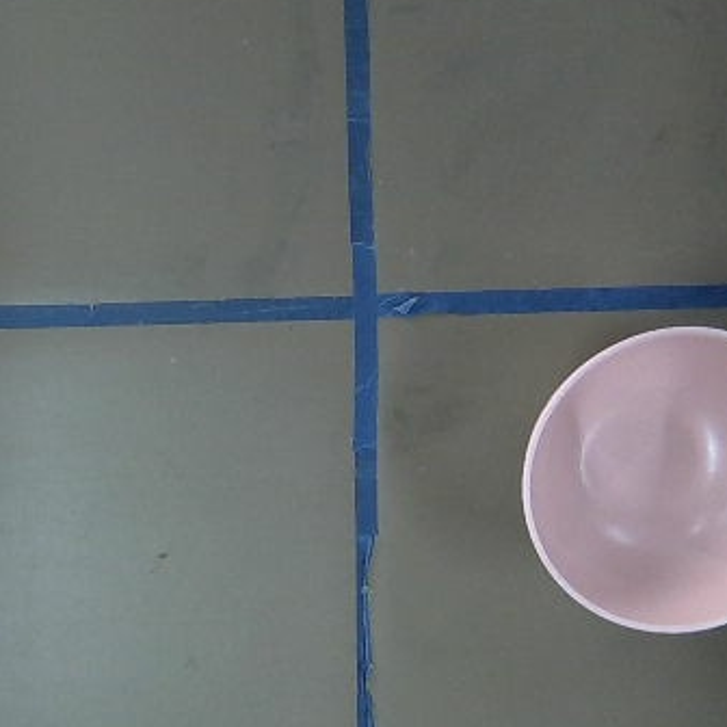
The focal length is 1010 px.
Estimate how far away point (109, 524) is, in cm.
45.1
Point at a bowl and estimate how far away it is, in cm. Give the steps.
Location: (682, 459)
Edge pixels: (679, 327), (679, 630)
Span in pixels = 630 − 327 = 303 px
Physical span ≈ 12.0 cm
Depth = focal length × physical span ÷ span in pixels = 1010 × 12.0 ÷ 303 = 40.0 cm
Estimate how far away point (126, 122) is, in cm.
41.9
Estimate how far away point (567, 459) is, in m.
0.43
